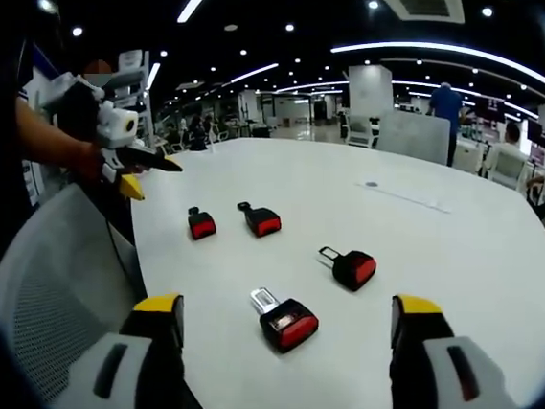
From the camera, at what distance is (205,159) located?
3.600 feet

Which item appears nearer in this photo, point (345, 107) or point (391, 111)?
point (391, 111)

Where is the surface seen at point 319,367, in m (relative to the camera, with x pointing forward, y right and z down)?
(0.145, 0.044, 0.156)

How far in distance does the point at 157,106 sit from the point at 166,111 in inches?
14.30

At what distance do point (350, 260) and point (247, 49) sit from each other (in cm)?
539.3

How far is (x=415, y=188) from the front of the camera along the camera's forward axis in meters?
0.516

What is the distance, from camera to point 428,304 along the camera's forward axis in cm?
10.3

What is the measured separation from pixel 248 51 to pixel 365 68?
3.007 metres

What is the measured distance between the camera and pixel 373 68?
12.583ft

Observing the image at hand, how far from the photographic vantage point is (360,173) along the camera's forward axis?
0.653m

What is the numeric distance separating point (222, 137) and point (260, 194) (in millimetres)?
5666

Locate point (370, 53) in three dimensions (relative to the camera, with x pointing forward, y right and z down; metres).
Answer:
(3.517, 2.351, -3.761)

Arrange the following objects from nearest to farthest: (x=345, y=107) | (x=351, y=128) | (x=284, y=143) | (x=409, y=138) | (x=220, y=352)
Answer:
(x=220, y=352) < (x=409, y=138) < (x=284, y=143) < (x=351, y=128) < (x=345, y=107)

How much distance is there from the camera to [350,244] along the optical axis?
1.041ft

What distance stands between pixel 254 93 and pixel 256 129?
1.497 metres

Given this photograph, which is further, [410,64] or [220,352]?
[410,64]

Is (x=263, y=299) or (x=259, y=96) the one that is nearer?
(x=263, y=299)

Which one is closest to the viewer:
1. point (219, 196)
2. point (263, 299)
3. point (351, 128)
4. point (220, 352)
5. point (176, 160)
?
point (220, 352)

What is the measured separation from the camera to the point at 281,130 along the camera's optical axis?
601.6cm

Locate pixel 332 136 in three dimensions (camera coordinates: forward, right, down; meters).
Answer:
(5.078, 1.609, -1.839)

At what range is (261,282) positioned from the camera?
0.263m

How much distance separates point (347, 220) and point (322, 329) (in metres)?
0.244

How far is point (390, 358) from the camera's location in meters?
0.133
